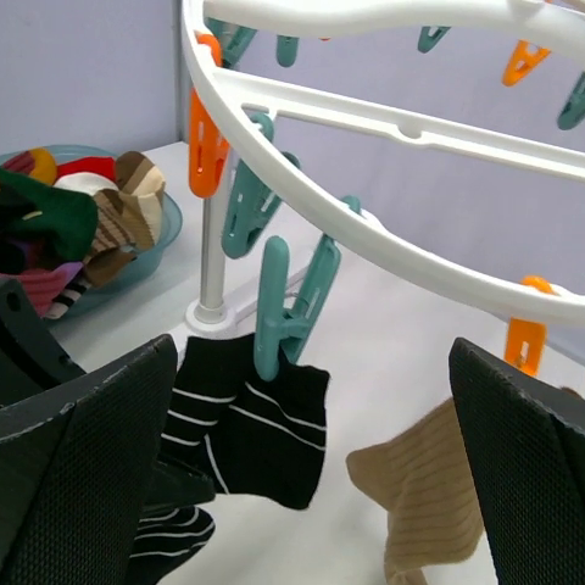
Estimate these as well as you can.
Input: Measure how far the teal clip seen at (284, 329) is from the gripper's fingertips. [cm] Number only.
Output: 3.1
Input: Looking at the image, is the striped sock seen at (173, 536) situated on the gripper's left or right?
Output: left
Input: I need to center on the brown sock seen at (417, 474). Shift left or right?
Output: right
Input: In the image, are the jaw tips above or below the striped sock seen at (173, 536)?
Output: above
